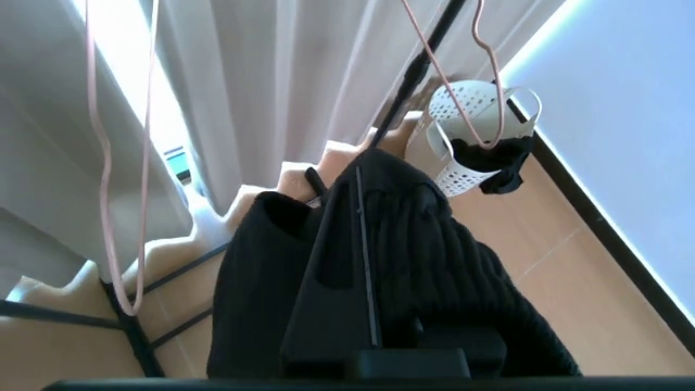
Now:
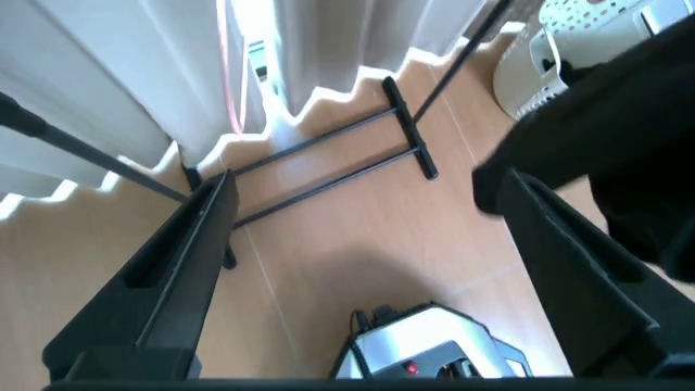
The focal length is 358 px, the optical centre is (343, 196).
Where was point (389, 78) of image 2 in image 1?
[310, 169]
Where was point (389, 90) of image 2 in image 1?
[312, 180]
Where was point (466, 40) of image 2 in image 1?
[376, 129]
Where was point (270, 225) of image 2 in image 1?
[203, 331]
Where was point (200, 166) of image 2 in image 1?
[121, 278]
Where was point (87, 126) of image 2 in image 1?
out of view
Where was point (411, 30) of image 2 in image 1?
[323, 129]
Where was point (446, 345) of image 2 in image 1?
out of view
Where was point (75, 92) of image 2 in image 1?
out of view
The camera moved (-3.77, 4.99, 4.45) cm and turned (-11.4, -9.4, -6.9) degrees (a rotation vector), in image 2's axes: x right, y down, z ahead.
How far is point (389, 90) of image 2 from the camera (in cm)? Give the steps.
Same point in image 1: (312, 180)
Lens distortion: small
Without the rotation = (312, 180) rotated by (11.4, 9.4, 6.9) degrees = (377, 107)
Parallax in y = 107 - 90 = 17 px
Pixels from centre = 107 - 196 = -89 px
Depth = (focal length · move down - pixels from centre · move ahead) / parallax = (358 · 4.99 - (-89) · 4.45) / 17 = (1786.42 - (-396.05)) / 17 = 2182.47 / 17 = 128.4 cm
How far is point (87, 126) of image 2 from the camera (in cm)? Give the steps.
Same point in image 1: out of view, so can't triangulate
Depth ≈ 82.8 cm
